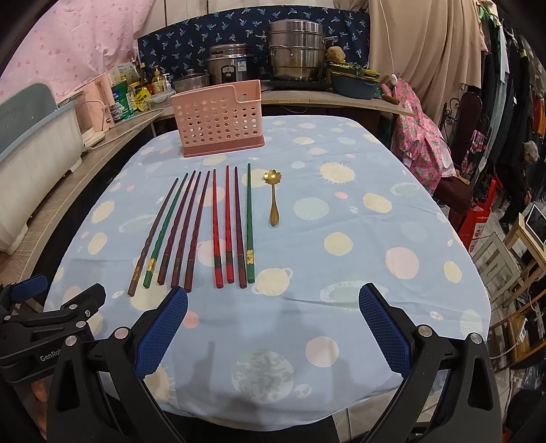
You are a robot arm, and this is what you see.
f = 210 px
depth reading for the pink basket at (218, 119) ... 15.1 inches.
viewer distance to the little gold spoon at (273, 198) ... 12.2 inches.
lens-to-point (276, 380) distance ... 5.7 inches.
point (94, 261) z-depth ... 9.3 inches.
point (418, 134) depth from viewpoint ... 30.7 inches.
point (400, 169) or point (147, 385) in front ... Point (147, 385).
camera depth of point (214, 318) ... 7.4 inches.
